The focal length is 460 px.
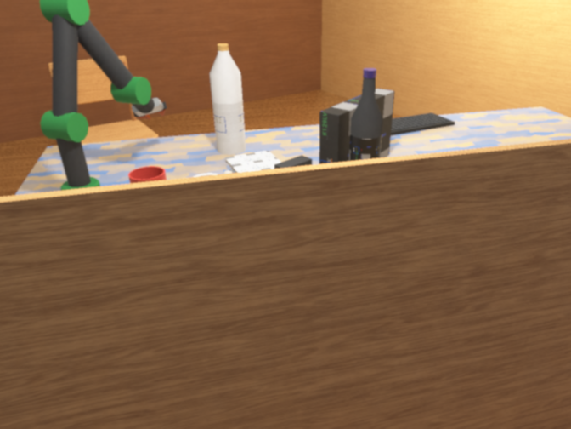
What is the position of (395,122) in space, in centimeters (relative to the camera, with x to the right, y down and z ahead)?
(39.4, -32.9, 161.7)

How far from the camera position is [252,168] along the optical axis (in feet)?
4.194

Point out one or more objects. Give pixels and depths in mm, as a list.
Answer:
- bottle (227, 103): 1335 mm

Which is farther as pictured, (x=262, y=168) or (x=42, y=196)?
(x=262, y=168)

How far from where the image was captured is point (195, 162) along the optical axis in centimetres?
136.1

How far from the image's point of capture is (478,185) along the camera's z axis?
2.781 ft

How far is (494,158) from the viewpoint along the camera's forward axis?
827mm

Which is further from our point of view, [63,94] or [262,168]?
[262,168]

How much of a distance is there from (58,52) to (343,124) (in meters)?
0.658

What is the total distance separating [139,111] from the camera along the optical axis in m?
1.292

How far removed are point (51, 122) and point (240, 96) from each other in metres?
0.510

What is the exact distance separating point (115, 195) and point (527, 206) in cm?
76.7

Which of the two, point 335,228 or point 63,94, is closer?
point 335,228

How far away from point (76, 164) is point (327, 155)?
0.601m

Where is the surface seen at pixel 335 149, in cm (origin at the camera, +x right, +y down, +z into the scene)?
(12.4, -16.1, 113.0)

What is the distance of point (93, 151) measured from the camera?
1.451 metres

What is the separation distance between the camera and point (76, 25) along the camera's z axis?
104.9cm

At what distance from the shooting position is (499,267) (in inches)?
37.86
